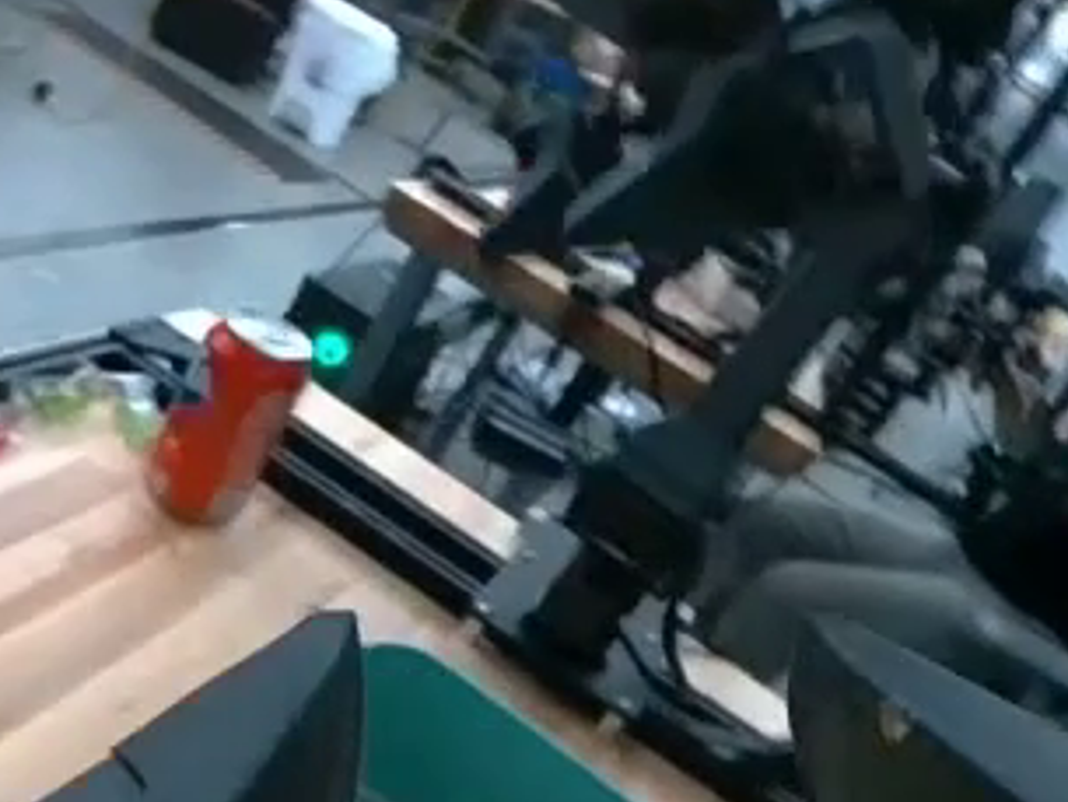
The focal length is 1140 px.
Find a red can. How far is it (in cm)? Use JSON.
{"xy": [211, 450], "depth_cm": 66.2}
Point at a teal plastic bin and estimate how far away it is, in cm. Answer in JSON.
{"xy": [474, 775], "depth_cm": 54.3}
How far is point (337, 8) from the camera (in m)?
5.155
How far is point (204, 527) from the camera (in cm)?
69.0
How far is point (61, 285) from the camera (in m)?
2.931
